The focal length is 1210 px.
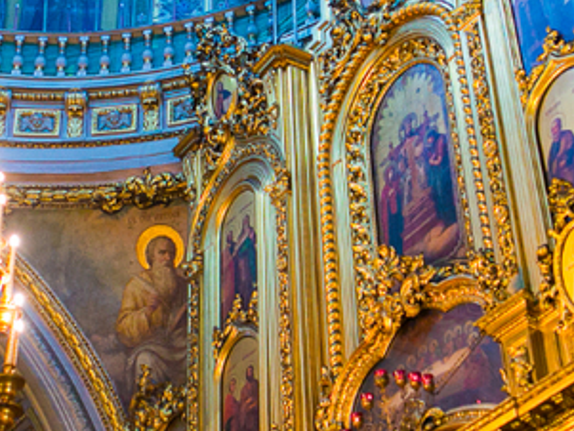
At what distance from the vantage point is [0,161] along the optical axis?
13.9 meters

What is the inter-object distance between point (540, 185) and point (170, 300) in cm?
581

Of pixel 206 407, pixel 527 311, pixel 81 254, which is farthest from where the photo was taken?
pixel 81 254

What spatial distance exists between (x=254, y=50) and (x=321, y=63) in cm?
139

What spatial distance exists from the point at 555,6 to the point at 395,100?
209 cm

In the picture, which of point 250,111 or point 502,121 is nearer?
point 502,121

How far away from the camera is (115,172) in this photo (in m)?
14.0

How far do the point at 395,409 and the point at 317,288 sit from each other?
1.80m

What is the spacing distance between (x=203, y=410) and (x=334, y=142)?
2840 mm

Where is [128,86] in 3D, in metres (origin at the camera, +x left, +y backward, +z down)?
(1.87, -14.35, -1.53)

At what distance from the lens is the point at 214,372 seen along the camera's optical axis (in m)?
11.6

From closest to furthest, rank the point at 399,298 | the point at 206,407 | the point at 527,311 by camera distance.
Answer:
the point at 527,311 → the point at 399,298 → the point at 206,407

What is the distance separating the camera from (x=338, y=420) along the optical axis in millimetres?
9708

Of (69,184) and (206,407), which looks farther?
(69,184)

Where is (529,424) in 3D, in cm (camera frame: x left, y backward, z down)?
(-151, -759, 130)

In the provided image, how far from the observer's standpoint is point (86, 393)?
13.0 meters

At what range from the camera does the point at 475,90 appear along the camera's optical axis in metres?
9.55

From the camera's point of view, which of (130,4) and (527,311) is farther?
(130,4)

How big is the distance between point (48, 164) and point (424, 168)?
5496 mm

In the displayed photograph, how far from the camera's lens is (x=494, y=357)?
8.69 m

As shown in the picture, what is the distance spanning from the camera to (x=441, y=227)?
9635mm

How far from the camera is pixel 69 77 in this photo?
14.4 meters

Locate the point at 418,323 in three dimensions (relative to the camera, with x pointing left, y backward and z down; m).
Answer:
(-1.02, -9.44, 0.83)
